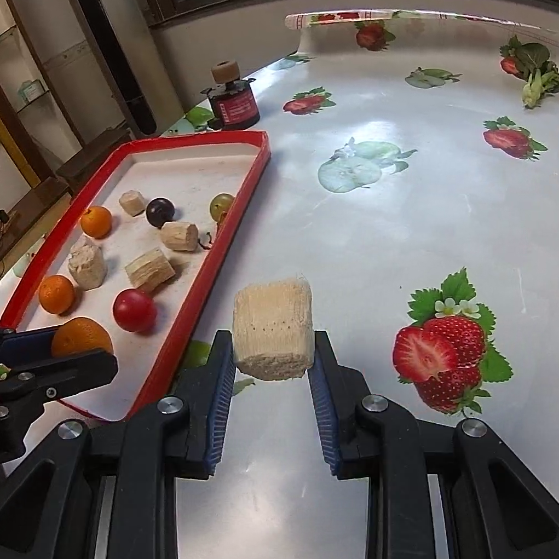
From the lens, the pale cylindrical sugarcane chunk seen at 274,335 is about 4.2 in away.
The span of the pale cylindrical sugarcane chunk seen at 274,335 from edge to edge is 1.1 in.
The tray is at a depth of 14.4 in.
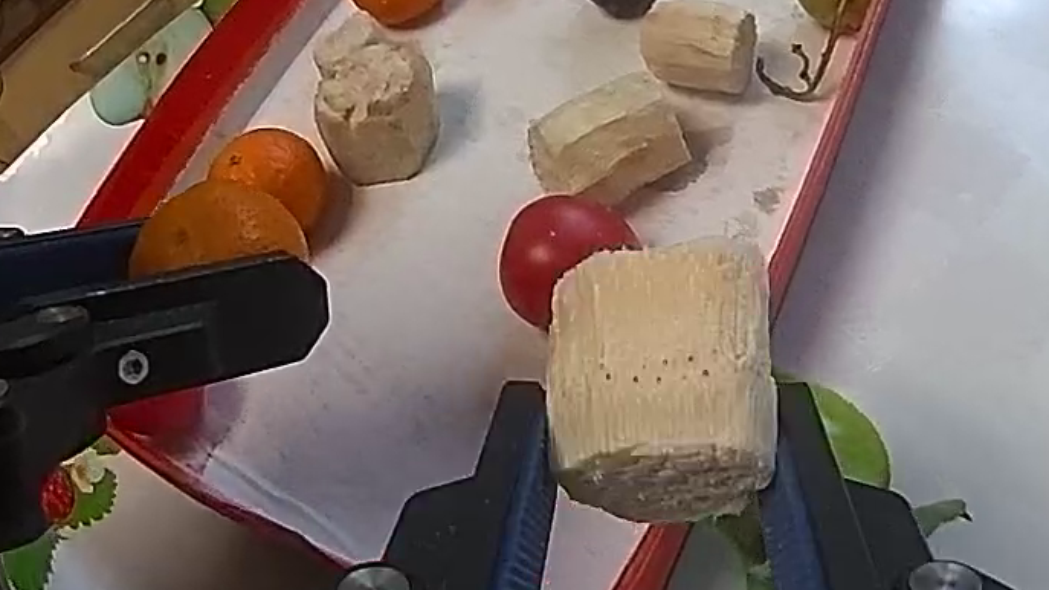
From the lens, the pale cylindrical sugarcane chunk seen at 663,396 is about 4.2 in away.
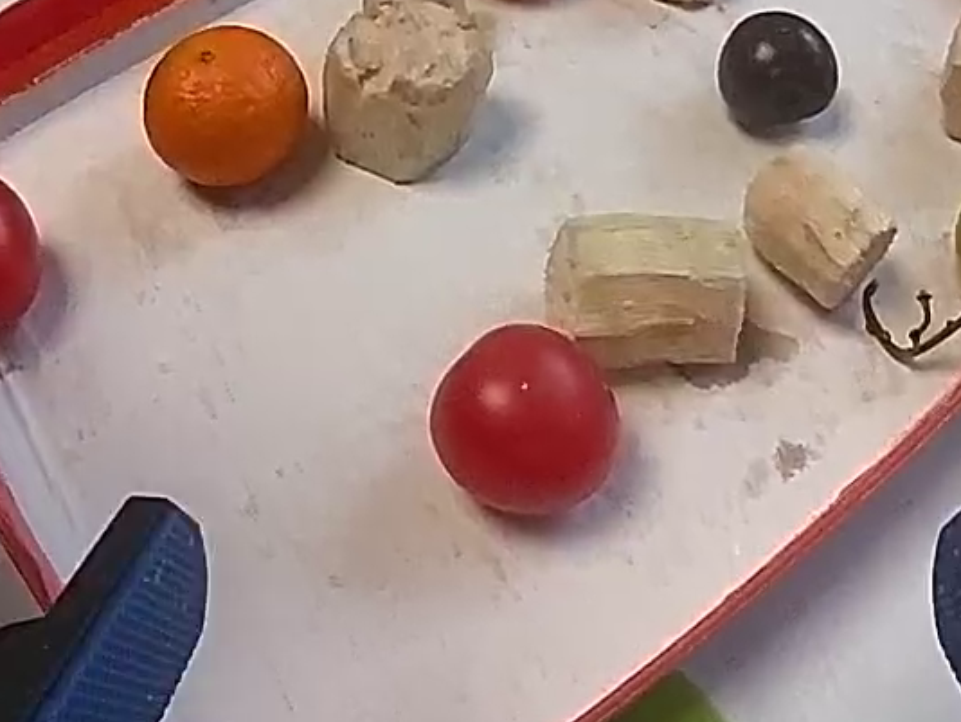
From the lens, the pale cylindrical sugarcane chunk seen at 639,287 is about 7.9 in away.
